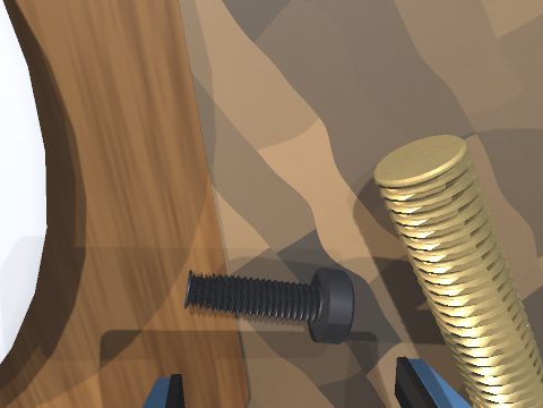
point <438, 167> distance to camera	0.084 metres
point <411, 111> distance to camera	0.109 metres
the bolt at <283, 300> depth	0.107 metres
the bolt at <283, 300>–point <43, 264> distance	0.063 metres
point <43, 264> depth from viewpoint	0.110 metres
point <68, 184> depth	0.104 metres
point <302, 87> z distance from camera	0.104 metres
